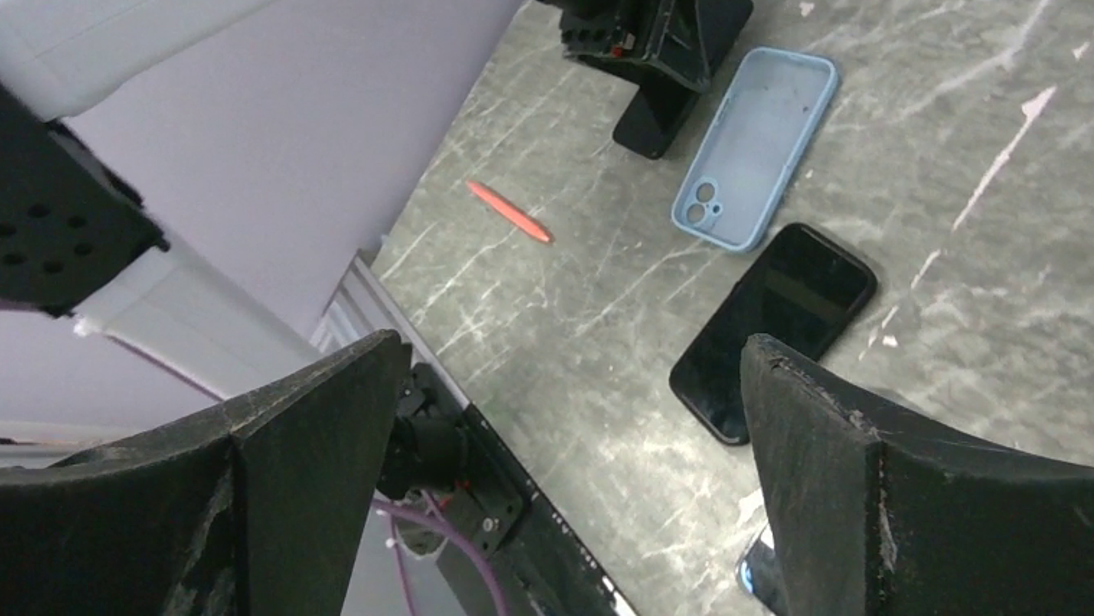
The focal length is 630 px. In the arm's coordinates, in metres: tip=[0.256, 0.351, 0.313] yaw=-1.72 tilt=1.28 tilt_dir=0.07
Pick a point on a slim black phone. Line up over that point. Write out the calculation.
Slim black phone: pixel (806, 287)
Spot straight below the gripper: (887, 430)
Error right in the picture ≈ -0.033 m
Error up in the picture ≈ 0.093 m
Picture right, in the arm's axes = (cos(yaw), sin(yaw)) = (cos(-1.72), sin(-1.72)) = (-0.149, -0.989)
Picture up, in the arm's axes = (-sin(yaw), cos(yaw)) = (0.989, -0.149)
Move = error right · picture right + error up · picture up = -0.033 · (-0.149, -0.989) + 0.093 · (0.989, -0.149) = (0.097, 0.019) m
New position = tip + move = (0.256, 0.351) + (0.097, 0.019) = (0.353, 0.370) m
Length of the move = √(0.097² + 0.019²) = 0.099 m
Lined up before moving (within 0.02 m)? 0.099 ≥ 0.02, so no
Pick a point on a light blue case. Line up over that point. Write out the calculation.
Light blue case: pixel (784, 82)
Spot straight below the gripper: (887, 430)
Error right in the picture ≈ -0.032 m
Error up in the picture ≈ 0.255 m
Picture right, in the arm's axes = (cos(yaw), sin(yaw)) = (cos(-1.72), sin(-1.72)) = (-0.149, -0.989)
Picture up, in the arm's axes = (-sin(yaw), cos(yaw)) = (0.989, -0.149)
Move = error right · picture right + error up · picture up = -0.032 · (-0.149, -0.989) + 0.255 · (0.989, -0.149) = (0.257, -0.006) m
New position = tip + move = (0.256, 0.351) + (0.257, -0.006) = (0.513, 0.345) m
Length of the move = √(0.257² + (-0.006)²) = 0.257 m
Lined up before moving (within 0.02 m)? 0.257 ≥ 0.02, so no
